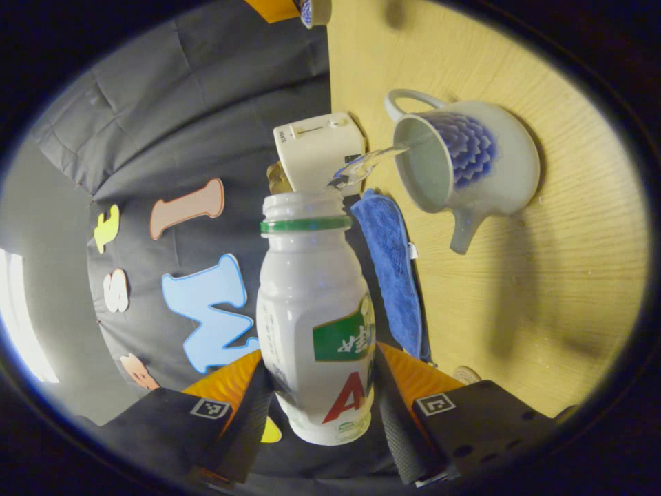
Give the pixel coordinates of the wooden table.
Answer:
(564, 275)

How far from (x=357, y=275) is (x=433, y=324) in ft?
1.002

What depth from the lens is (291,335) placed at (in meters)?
0.085

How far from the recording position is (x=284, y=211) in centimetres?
8.7

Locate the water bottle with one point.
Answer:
(317, 323)

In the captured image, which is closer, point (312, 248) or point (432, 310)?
point (312, 248)

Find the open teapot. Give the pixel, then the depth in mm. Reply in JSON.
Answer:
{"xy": [467, 165], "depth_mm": 82}

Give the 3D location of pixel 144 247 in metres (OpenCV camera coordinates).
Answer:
(-0.714, -0.005, 0.626)

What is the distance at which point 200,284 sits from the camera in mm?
580

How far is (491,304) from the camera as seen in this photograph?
0.545 ft

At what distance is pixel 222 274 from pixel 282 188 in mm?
328

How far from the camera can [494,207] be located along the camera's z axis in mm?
97

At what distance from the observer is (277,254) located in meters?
0.092

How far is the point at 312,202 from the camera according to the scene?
0.088m

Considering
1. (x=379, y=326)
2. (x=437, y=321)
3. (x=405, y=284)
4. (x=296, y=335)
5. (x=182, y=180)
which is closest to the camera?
(x=296, y=335)

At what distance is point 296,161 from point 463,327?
42.3cm

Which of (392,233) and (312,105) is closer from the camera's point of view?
(392,233)

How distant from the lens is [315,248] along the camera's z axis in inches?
3.52

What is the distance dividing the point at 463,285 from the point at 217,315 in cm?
62.0

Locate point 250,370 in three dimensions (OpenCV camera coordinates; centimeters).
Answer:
(-4.2, 7.6, 9.7)
